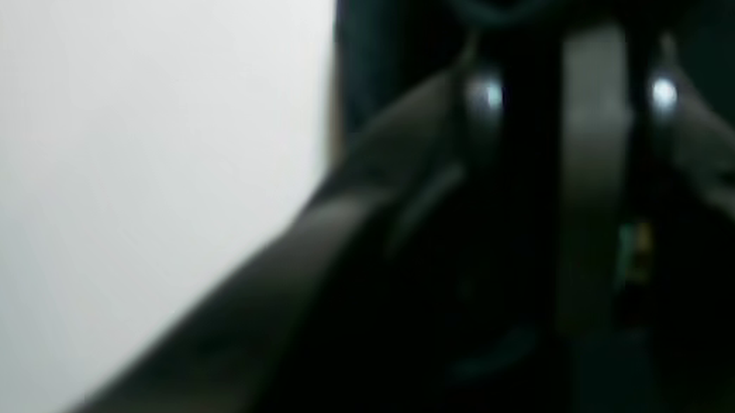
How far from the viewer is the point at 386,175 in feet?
0.296

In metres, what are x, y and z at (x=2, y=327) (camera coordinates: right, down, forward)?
(-0.085, 0.027, 0.214)

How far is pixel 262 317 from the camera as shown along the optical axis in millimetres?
71

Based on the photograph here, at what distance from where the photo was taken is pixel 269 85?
206mm

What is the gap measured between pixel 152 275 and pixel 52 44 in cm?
6.5

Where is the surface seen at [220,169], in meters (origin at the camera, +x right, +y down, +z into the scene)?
(-0.035, -0.010, 0.207)

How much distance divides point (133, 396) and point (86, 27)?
16.9 cm

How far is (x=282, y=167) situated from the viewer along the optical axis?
204mm

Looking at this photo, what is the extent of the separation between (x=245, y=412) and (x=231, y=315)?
12mm

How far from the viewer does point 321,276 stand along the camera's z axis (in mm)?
75

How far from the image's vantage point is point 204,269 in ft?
0.677

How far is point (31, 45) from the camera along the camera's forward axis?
0.216 metres

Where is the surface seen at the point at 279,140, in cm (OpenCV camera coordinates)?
(-2.1, -1.7, 20.5)

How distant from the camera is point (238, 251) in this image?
8.07 inches

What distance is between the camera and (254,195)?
0.673ft
